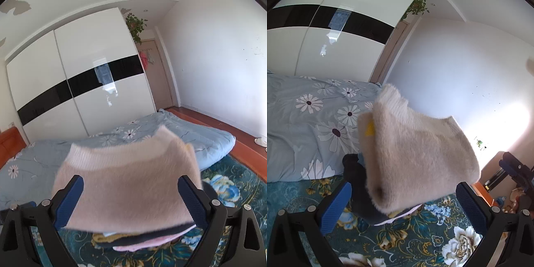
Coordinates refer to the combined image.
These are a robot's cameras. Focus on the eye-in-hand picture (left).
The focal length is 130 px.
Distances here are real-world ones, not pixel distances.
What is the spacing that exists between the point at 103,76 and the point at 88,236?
1.62m

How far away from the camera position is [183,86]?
2503 millimetres

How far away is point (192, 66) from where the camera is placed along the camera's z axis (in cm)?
195.2

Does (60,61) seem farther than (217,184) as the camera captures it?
Yes

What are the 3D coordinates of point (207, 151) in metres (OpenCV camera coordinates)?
(0.338, 0.077, 0.502)

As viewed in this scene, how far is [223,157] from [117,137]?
842mm

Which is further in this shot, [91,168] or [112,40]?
[112,40]

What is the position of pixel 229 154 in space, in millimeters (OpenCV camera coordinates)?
(489, 96, 501)

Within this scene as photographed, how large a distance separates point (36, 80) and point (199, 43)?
99.23 inches

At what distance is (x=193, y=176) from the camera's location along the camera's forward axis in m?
0.18

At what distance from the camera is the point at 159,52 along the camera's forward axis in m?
2.67

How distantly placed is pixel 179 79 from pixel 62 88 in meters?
2.36

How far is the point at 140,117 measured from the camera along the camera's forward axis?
68.45 inches

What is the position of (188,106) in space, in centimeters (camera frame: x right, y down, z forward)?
(126.4, -63.6, 268.7)

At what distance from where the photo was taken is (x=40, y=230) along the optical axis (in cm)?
3.7

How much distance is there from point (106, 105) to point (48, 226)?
165.4 cm

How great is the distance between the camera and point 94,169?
27.7 cm

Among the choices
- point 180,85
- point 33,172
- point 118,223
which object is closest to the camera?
point 118,223

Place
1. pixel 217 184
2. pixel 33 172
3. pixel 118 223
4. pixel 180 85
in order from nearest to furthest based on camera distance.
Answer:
1. pixel 118 223
2. pixel 217 184
3. pixel 33 172
4. pixel 180 85

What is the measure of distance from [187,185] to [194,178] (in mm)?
109

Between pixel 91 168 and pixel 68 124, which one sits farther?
pixel 68 124

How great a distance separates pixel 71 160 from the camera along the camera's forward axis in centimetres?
29.0

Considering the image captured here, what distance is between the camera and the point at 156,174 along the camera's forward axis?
0.22 meters
